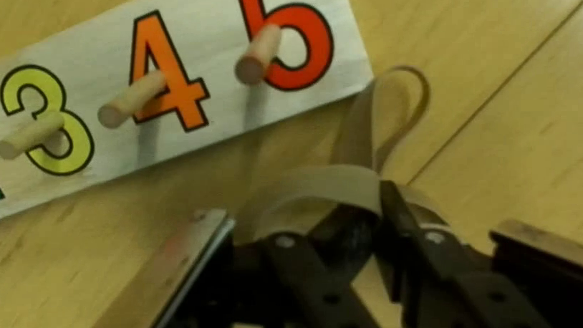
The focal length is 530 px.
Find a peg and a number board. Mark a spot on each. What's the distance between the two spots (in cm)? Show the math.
Peg: at (147, 86), depth: about 16.4 cm
Number board: at (180, 32), depth: about 17.0 cm
Difference in the image plane: about 2.0 cm
Depth difference = 17.0 - 16.4 = 0.6 cm
Straight-line distance = sqrt(difference in the image plane^2 + depth difference^2) = sqrt(2.0^2 + 0.6^2) = 2.1 cm
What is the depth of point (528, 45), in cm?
16.8
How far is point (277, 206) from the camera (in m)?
0.17
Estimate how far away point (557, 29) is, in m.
0.17
